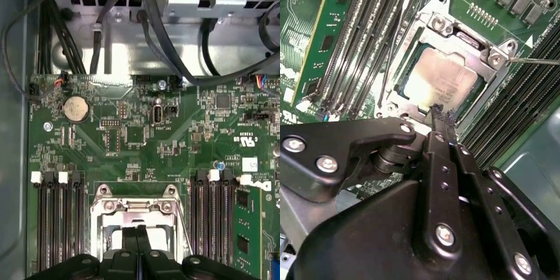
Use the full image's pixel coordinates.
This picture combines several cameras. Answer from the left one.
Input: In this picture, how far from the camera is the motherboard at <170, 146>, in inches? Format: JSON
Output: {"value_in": 7.7}
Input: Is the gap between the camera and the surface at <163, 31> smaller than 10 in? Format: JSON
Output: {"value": true}
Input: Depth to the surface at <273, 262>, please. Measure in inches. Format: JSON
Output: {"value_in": 7.7}
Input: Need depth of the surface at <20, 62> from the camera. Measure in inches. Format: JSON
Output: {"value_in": 6.8}
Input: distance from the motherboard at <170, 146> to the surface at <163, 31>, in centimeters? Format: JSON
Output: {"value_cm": 9.1}
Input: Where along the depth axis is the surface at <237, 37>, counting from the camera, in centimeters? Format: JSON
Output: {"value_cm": 21.9}
